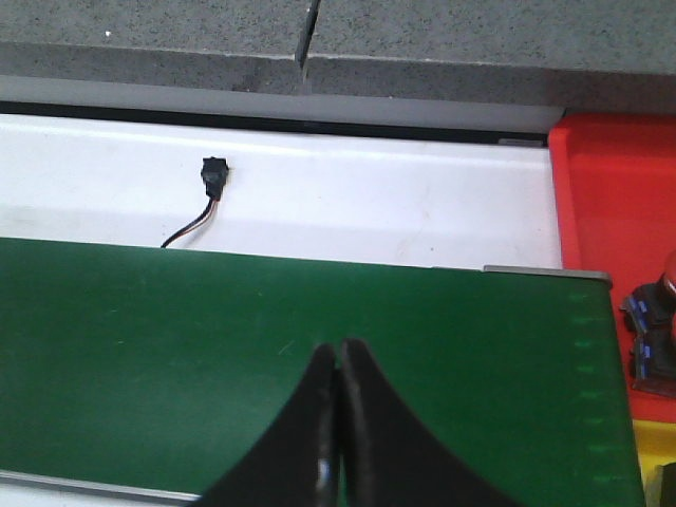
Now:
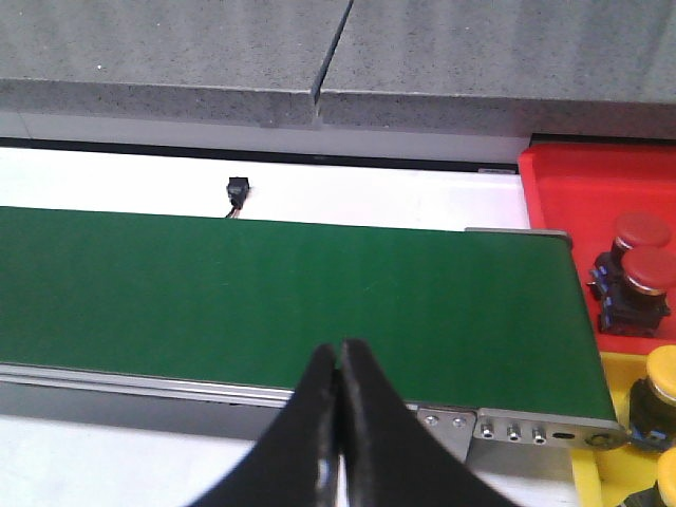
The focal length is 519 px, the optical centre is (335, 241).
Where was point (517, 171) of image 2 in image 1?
[545, 143]
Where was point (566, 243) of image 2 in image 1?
[605, 285]
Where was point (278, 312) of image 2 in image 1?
[260, 391]
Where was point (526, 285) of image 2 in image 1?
[556, 354]
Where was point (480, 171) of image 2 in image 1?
[500, 143]
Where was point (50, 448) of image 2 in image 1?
out of view
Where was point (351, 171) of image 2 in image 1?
[347, 144]
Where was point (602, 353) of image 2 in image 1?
[635, 421]
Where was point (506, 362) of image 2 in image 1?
[529, 470]
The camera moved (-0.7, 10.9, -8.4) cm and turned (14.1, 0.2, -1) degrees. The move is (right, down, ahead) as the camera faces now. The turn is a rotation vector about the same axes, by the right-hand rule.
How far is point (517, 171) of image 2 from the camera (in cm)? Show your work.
Match in image 1: (545, 143)
Lens distortion: small
Corrected for the turn = (545, 143) rotated by (-14.1, -0.2, 1) degrees = (540, 276)
Parallax in y = 276 - 171 = 105 px
Pixels from centre = 276 - 241 = 35 px
Depth = (focal length * move down - pixels from centre * move ahead) / parallax = (519 * 10.9 - 35 * (-8.4)) / 105 = (5657.1 - (-294)) / 105 = 5951.1 / 105 = 56.7 cm
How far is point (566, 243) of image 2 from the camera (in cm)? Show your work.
Match in image 1: (605, 285)
Lens distortion: small
Corrected for the turn = (605, 285) rotated by (-14.1, -0.2, 1) degrees = (615, 424)
Parallax in y = 424 - 243 = 181 px
Pixels from centre = 424 - 241 = 183 px
Depth = (focal length * move down - pixels from centre * move ahead) / parallax = (519 * 10.9 - 183 * (-8.4)) / 181 = (5657.1 - (-1537.2)) / 181 = 7194.3 / 181 = 39.7 cm
